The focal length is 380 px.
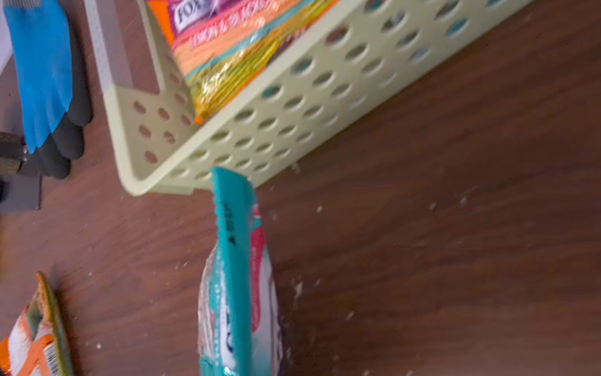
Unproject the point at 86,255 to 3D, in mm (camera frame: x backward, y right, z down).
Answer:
(-349, -220, 64)

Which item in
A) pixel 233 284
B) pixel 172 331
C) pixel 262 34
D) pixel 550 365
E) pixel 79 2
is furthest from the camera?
pixel 79 2

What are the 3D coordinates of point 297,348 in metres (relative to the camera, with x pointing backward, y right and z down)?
(-0.211, -0.002, 0.086)

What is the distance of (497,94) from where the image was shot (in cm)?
18.0

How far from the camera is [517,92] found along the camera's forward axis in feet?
0.58

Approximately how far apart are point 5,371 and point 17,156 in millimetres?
274

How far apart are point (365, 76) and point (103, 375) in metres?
0.33

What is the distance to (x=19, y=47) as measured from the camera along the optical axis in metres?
0.40

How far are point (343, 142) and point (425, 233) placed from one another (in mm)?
61

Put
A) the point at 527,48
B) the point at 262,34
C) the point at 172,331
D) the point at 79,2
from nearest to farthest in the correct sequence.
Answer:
the point at 527,48, the point at 262,34, the point at 172,331, the point at 79,2

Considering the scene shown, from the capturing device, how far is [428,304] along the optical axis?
0.593 ft

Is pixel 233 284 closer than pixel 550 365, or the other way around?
pixel 233 284

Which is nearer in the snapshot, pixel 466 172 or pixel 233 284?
pixel 233 284

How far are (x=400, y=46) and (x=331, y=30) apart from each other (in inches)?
1.57

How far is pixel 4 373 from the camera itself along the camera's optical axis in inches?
17.76

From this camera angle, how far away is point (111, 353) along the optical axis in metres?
0.31

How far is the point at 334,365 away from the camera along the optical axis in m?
0.20

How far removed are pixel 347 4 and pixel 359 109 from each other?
0.07 m

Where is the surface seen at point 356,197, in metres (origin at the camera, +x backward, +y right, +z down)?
(-0.205, 0.027, 0.006)

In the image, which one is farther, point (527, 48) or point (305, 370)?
point (305, 370)

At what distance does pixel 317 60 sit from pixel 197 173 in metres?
0.08

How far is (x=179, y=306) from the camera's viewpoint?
266mm

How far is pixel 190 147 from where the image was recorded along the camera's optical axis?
16.5 cm
